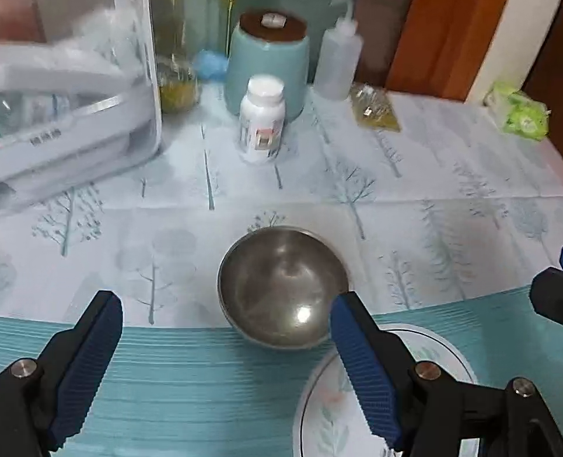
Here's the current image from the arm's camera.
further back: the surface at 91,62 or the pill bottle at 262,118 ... The pill bottle at 262,118
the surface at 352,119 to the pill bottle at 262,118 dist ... 7.8 inches
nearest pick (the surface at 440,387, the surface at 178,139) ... The surface at 440,387
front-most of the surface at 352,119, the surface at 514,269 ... The surface at 514,269
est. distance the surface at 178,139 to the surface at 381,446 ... 16.5 inches
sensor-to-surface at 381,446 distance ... 10.6 inches
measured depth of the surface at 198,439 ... 9.9 inches
